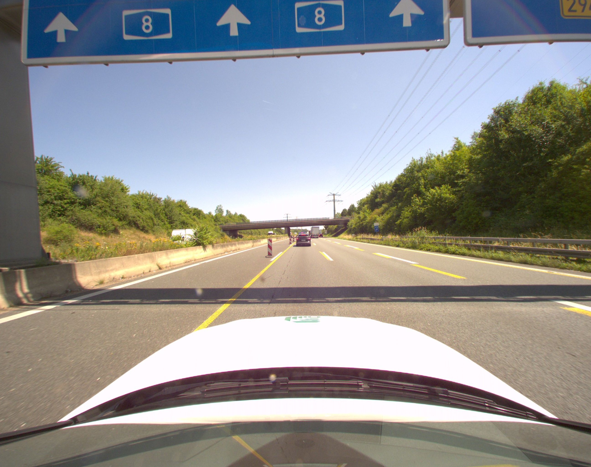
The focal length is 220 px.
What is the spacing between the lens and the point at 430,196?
26.2 meters

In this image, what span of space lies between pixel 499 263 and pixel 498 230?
9.09 metres

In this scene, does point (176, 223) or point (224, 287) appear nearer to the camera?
point (224, 287)

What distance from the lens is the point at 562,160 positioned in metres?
13.9

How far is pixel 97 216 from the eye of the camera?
3673cm

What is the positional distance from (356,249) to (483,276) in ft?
42.4

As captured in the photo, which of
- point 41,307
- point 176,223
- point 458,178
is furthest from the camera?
point 176,223

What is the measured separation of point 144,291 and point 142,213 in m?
51.4

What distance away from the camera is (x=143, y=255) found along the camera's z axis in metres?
9.22

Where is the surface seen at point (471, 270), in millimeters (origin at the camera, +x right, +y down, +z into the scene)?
(6705, 1488, 8625)

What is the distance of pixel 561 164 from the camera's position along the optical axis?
47.1 feet

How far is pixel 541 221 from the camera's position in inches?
586

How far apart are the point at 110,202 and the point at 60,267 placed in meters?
43.2

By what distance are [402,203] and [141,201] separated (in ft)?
187

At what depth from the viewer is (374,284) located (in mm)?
6566

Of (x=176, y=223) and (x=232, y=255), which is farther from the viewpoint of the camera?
(x=176, y=223)

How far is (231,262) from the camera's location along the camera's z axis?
12.1 metres

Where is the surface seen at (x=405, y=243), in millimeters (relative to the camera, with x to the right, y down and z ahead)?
(11157, 1188, 23213)

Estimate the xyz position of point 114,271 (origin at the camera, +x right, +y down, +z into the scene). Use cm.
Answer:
(-645, 134, 772)

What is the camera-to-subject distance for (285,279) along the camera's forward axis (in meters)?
7.37

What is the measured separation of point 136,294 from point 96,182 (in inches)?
1847

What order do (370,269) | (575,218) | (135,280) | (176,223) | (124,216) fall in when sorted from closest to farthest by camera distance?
(135,280), (370,269), (575,218), (124,216), (176,223)

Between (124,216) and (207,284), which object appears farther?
(124,216)
